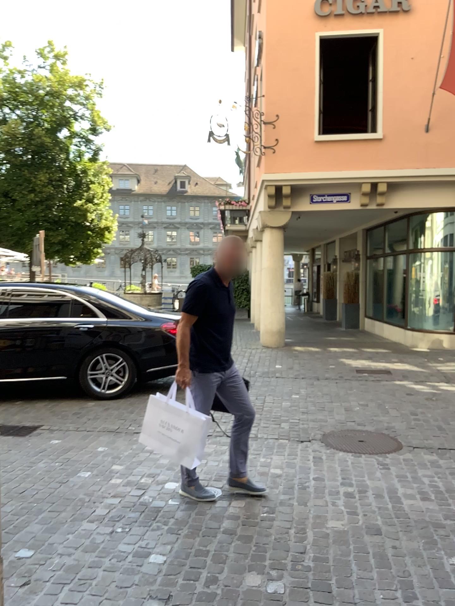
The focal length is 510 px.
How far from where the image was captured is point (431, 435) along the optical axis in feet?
16.0

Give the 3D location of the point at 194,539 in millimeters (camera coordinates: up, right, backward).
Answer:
(-1341, -192, -2857)

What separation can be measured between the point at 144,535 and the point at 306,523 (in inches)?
37.9

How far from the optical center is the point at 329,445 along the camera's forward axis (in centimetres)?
457

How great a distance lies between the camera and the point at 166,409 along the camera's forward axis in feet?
10.6

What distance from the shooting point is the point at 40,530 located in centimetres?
298

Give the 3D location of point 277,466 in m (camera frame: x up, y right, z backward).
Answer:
(-1.31, 0.39, -4.04)

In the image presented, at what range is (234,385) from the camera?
3.44m

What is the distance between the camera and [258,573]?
8.32ft

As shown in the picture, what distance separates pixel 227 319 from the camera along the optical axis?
335 centimetres

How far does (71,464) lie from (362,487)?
7.48 ft

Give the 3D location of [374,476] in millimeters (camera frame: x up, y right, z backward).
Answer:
(-1333, 1113, -3879)

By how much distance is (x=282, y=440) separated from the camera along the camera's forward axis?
468 centimetres

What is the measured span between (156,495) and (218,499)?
435mm

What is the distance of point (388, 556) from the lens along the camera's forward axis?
271 cm
